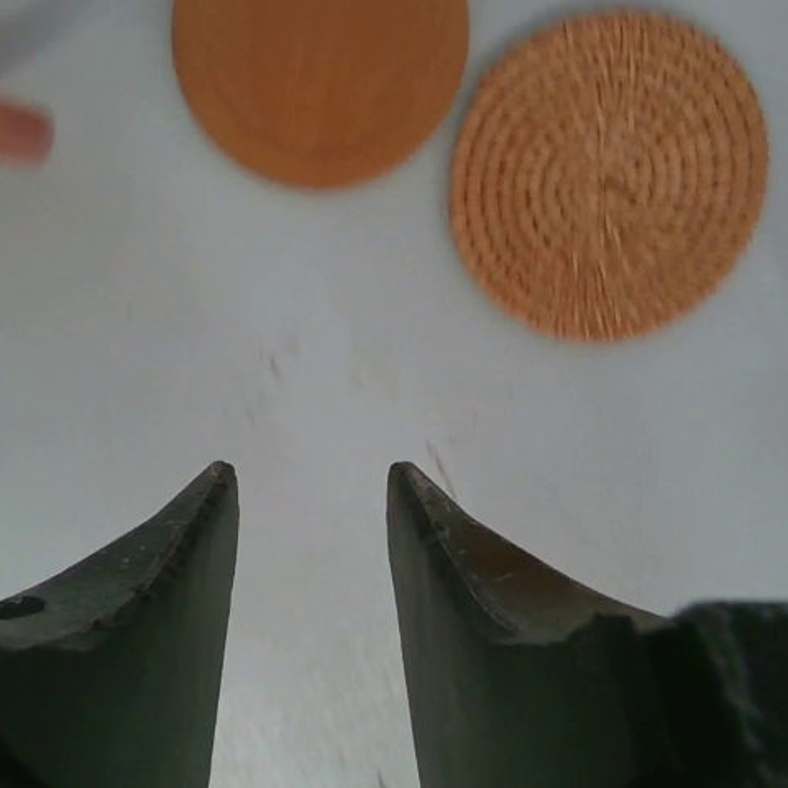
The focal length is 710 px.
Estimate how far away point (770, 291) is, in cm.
23.1
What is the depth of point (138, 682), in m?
0.07
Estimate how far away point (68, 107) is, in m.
0.23
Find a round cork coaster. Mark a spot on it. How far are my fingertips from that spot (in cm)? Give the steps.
Where the fingertips would meet: at (309, 480), depth ≈ 14.9 cm
Round cork coaster: at (613, 151), depth ≈ 22.0 cm
Forward = object depth - fingertip depth = 22.0 - 14.9 = 7.1 cm
Right of the fingertips ≈ 9.4 cm
Down from the fingertips ≈ -9.4 cm
Total distance = √(forward² + right² + down²) = √(7.1² + 9.4² + (-9.4)²) = 15.1 cm
